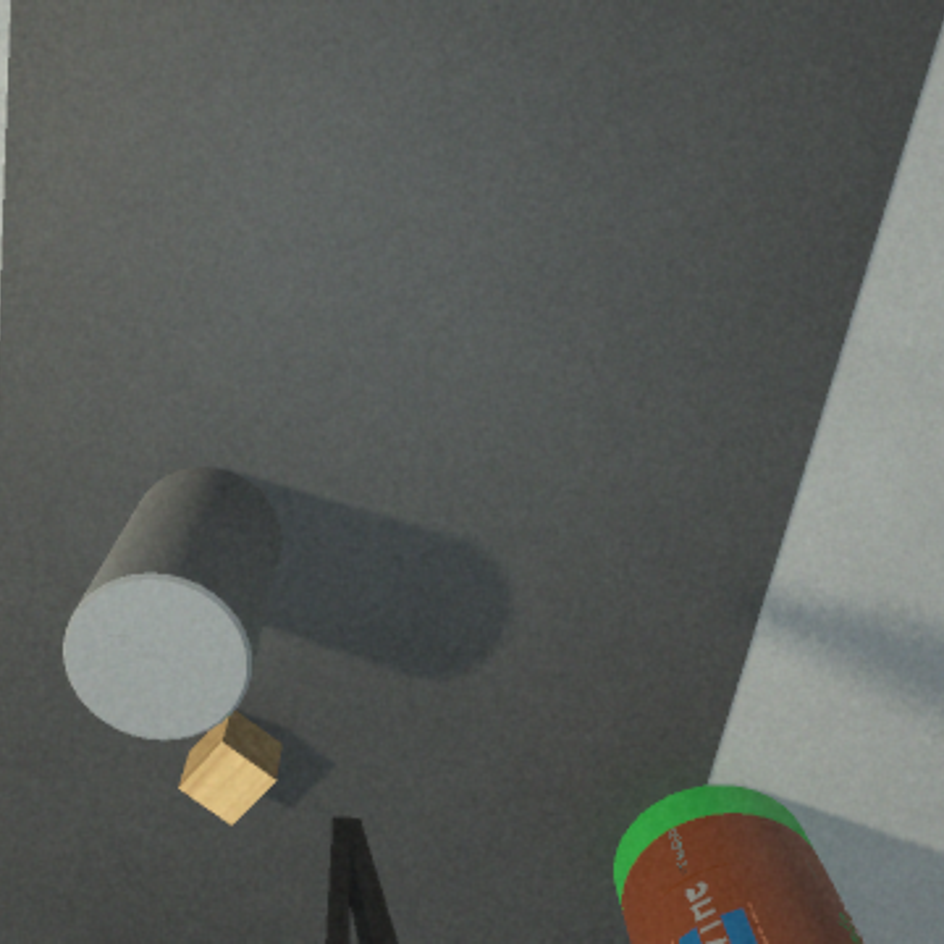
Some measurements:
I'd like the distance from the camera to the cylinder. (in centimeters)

26.2 cm

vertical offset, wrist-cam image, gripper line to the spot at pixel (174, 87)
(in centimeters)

up: 8.8 cm

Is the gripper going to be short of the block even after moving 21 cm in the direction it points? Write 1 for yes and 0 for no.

0

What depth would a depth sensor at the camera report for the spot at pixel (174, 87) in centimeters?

29.6 cm

